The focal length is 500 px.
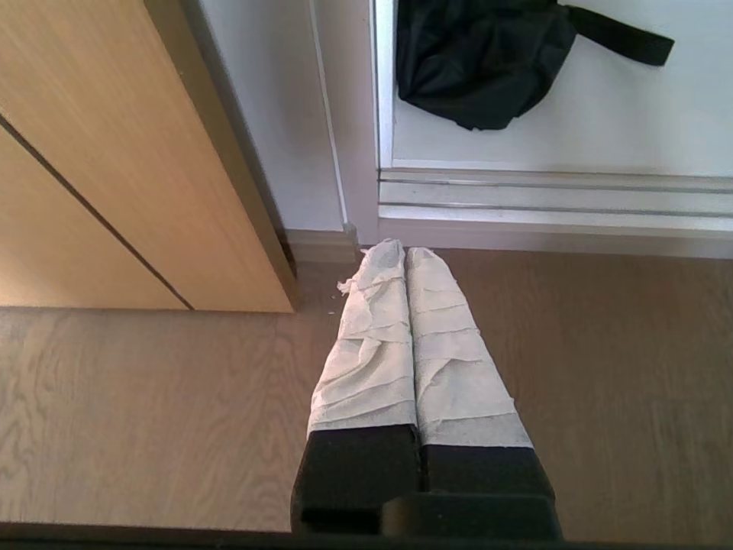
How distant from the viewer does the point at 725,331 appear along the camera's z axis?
72.1 cm

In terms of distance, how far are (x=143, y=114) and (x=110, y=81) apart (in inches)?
1.22

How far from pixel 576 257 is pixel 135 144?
0.648 metres

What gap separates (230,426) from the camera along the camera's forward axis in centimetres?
66.9

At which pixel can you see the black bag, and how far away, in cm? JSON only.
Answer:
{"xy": [473, 61], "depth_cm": 74.9}

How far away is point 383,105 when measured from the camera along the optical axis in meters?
0.654

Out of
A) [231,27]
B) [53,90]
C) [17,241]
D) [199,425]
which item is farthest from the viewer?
[199,425]

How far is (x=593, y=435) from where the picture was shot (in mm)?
662

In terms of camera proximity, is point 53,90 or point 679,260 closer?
point 53,90

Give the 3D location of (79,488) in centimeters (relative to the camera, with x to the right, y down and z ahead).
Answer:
(-37.9, 28.3, 63.8)

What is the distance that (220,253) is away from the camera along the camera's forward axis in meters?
0.538

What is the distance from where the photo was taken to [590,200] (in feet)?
2.413

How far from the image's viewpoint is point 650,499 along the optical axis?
0.626m

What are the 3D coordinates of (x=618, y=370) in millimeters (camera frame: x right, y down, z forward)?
(354, 135, 699)

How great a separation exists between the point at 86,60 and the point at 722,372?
0.821m

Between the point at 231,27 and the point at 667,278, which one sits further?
the point at 667,278

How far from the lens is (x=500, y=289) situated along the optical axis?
75.6cm

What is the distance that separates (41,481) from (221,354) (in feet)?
0.931
